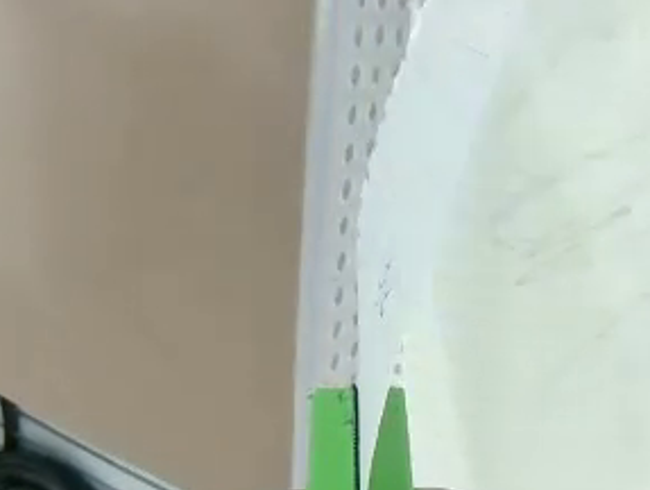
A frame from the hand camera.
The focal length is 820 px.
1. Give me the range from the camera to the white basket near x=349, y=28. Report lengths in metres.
approximately 0.240 m
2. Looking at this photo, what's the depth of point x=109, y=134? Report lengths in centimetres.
approximately 39.1 cm
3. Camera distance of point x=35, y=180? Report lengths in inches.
approximately 16.9 in
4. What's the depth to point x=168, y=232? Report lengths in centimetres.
approximately 38.5 cm
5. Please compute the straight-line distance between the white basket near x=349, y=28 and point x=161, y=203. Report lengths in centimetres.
approximately 17.1 cm
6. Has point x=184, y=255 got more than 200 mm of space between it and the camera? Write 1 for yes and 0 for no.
1
